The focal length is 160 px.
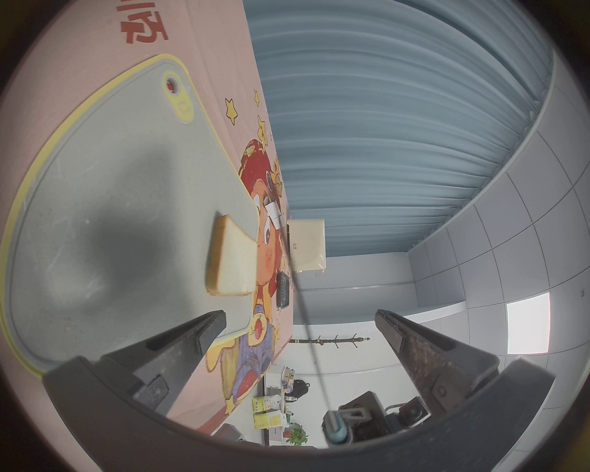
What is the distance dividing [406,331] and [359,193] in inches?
59.44

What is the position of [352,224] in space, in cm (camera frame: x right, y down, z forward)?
(71.7, -14.1, 190.5)

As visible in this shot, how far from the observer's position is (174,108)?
7.8cm

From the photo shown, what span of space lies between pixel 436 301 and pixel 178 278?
3.24 meters

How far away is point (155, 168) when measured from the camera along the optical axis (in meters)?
0.07

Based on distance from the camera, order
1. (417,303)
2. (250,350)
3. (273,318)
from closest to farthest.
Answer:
(250,350), (273,318), (417,303)

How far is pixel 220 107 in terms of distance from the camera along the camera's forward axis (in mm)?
143

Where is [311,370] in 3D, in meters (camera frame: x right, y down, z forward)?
(0.289, 2.256, 2.181)

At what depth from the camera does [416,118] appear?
2.289ft

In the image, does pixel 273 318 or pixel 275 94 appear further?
pixel 275 94

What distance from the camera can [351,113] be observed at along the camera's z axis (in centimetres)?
75.6

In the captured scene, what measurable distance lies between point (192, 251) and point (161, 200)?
0.154ft

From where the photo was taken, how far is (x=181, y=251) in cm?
9.9

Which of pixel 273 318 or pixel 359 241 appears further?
pixel 359 241

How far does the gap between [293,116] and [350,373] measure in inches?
135.06

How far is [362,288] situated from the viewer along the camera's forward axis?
2.74 meters

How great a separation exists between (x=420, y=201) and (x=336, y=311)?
2174mm

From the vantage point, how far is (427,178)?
114.9 cm

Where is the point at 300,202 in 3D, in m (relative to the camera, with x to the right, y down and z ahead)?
(0.057, -0.328, 1.539)

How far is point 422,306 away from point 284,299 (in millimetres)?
3212

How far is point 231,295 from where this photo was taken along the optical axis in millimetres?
157

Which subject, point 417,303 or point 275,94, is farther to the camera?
point 417,303

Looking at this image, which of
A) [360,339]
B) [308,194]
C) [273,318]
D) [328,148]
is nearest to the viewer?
[273,318]
